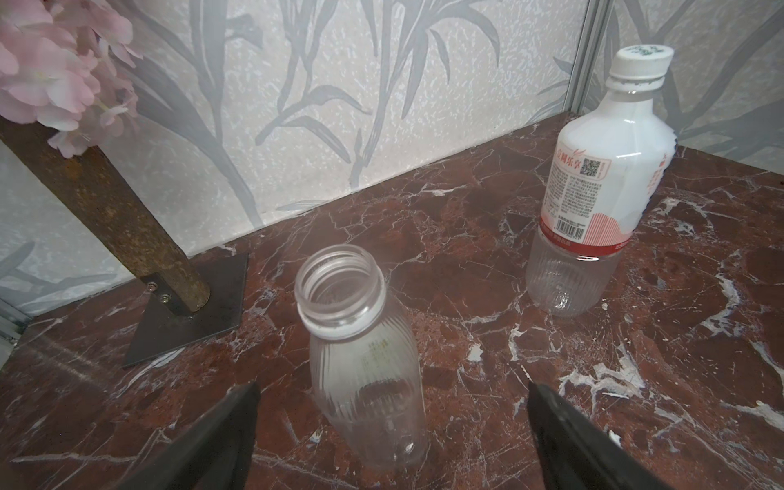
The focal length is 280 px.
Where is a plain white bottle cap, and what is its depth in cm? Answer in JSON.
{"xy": [641, 62], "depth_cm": 17.1}
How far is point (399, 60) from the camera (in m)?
0.499
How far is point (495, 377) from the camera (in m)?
0.270
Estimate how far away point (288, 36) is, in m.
0.413
